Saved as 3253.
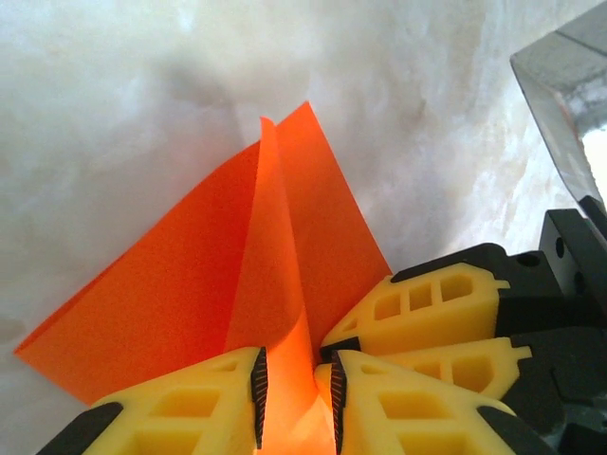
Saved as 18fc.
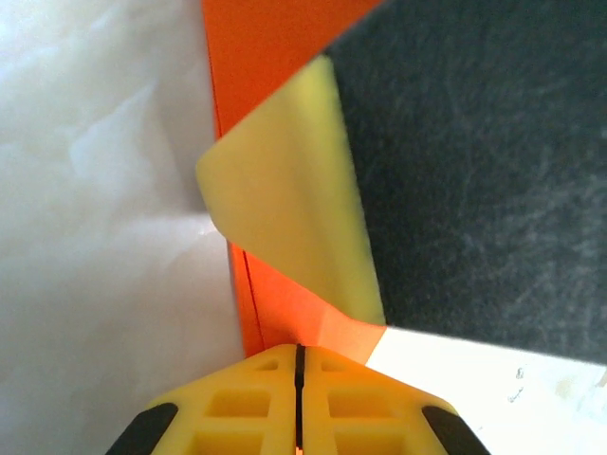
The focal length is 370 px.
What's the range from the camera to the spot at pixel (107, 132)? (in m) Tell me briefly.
0.067 m or so.

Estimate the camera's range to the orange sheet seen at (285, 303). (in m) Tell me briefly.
Approximately 0.091 m.

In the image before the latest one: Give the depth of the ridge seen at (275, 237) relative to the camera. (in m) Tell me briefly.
It's 0.111 m away.

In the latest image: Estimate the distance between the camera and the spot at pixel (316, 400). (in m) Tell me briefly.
0.066 m.

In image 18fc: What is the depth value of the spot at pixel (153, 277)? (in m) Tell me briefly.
About 0.074 m from the camera.

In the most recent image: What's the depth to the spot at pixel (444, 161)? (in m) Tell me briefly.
The camera is 0.039 m from the spot at pixel (444, 161).

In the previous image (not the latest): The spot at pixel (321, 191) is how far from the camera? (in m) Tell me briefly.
I'd estimate 0.125 m.

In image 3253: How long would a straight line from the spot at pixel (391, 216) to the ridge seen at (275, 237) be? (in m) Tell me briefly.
Somewhere around 0.061 m.

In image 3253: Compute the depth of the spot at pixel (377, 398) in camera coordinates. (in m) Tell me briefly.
It's about 0.067 m away.

